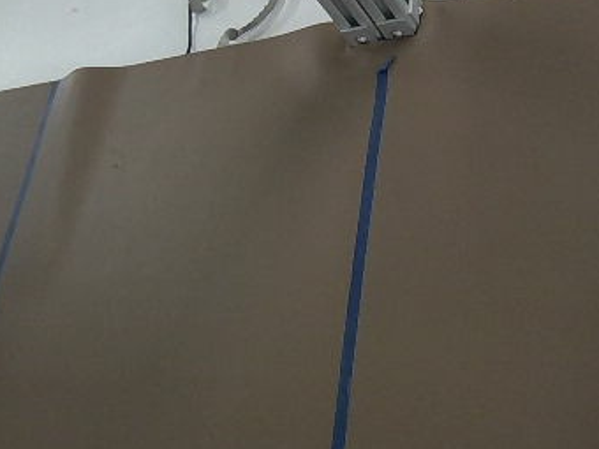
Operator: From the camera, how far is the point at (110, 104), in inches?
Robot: 32.5 in
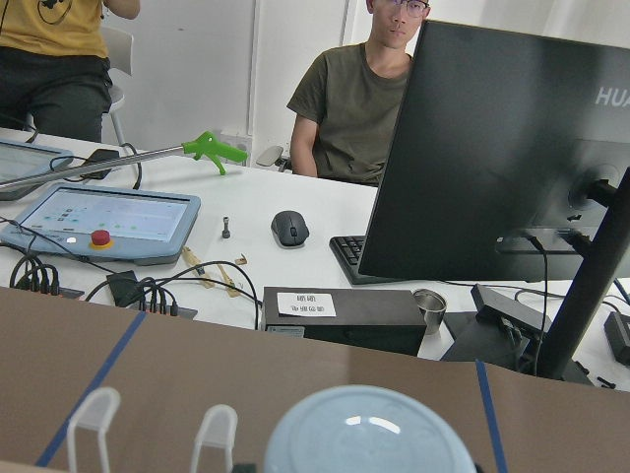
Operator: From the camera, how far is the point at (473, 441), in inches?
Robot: 17.5 in
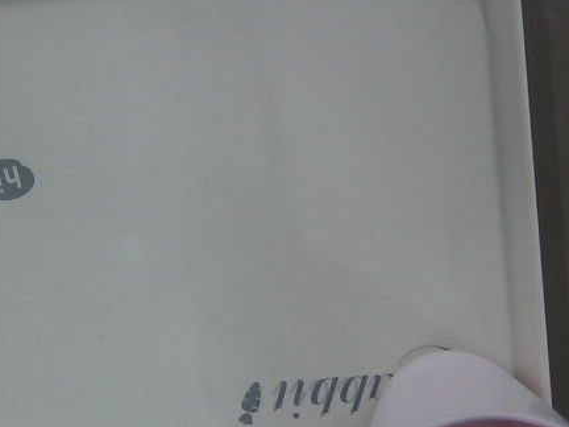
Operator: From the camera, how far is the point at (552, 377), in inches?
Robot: 9.1 in
